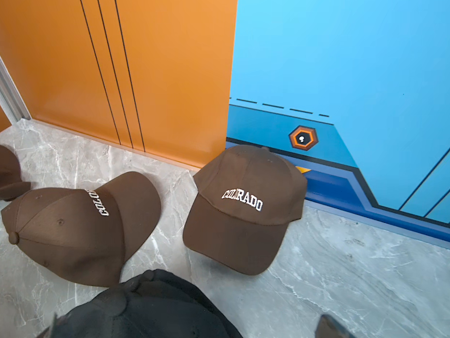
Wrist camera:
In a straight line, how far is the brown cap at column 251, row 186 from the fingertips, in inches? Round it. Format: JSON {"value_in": 12}
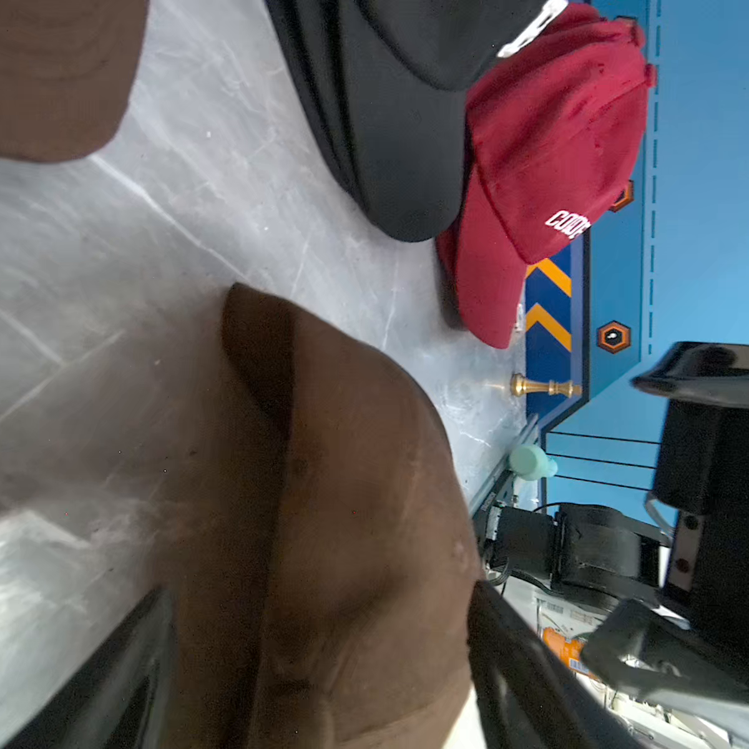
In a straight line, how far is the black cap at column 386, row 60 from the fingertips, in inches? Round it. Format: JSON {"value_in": 8}
